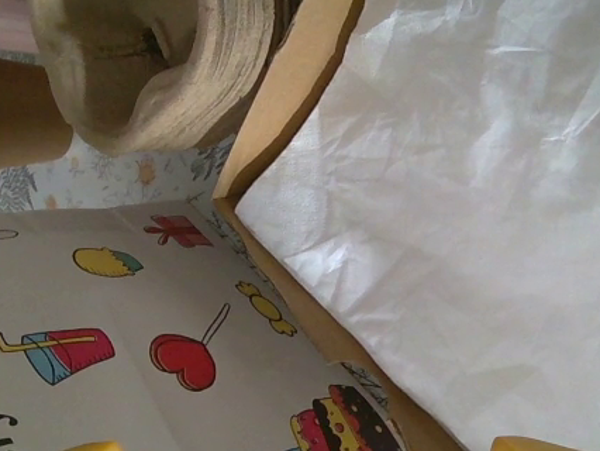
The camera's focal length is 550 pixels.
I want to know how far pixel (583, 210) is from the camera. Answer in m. Depth: 0.166 metres.
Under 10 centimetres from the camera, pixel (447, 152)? No
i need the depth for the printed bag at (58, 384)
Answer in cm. 18.4 centimetres or so.
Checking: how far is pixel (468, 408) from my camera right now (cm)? The depth is 19.9 centimetres.
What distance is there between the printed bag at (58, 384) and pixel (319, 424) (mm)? It comes to 109 millimetres.
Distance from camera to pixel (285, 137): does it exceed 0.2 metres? Yes
